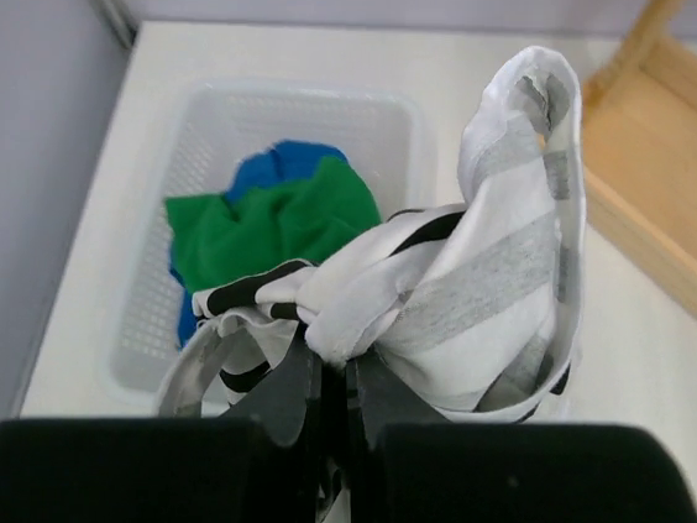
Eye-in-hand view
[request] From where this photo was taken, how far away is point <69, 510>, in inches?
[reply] approximately 1.2 in
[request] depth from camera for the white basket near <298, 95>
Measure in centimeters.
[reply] approximately 52.7 cm
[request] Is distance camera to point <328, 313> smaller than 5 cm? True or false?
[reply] false
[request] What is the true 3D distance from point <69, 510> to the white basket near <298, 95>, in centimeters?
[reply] approximately 53.5 cm
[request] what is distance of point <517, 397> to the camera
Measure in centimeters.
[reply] approximately 13.9 cm
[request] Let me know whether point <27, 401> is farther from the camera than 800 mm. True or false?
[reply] false
